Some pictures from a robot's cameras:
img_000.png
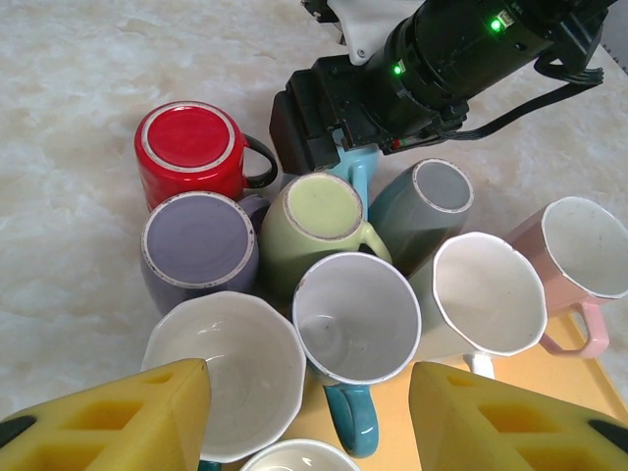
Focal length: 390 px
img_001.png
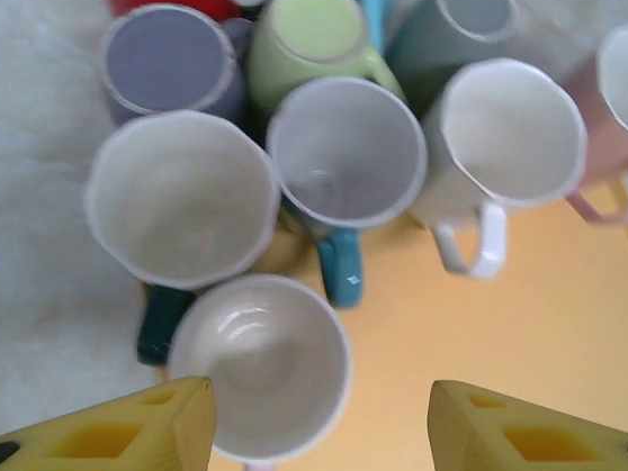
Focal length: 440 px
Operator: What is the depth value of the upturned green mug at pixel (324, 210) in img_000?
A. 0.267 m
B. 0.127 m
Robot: A. 0.267 m
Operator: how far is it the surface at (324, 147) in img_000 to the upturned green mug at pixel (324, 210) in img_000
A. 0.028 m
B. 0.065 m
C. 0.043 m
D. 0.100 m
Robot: C. 0.043 m
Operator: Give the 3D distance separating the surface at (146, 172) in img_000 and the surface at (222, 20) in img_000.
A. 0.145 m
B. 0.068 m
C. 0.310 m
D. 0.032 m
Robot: C. 0.310 m
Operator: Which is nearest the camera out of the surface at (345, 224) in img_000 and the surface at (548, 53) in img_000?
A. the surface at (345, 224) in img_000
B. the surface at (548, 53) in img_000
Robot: B. the surface at (548, 53) in img_000
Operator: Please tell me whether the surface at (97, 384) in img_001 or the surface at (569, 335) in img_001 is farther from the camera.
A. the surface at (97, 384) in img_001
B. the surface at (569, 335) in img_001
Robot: B. the surface at (569, 335) in img_001
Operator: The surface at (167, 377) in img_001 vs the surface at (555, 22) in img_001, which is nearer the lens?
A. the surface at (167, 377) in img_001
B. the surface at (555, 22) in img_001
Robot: A. the surface at (167, 377) in img_001
